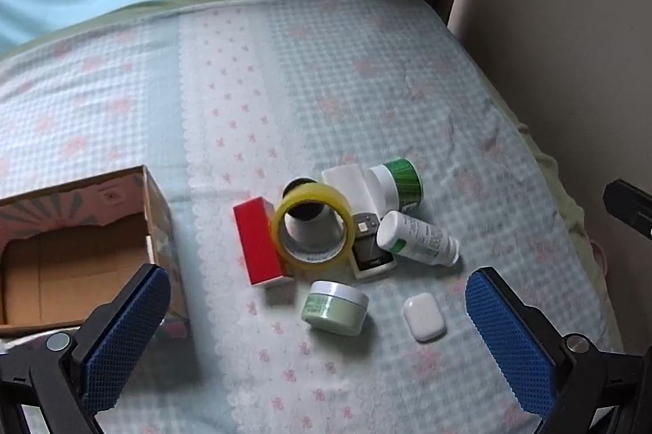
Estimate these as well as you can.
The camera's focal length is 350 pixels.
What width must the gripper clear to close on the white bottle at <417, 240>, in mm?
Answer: 49
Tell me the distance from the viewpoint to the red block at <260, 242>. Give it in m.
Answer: 0.406
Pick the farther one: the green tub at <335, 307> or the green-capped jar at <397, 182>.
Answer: green-capped jar
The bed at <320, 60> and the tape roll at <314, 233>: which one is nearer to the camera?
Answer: tape roll
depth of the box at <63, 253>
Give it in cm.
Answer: 39.0
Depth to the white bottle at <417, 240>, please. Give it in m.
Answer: 0.406
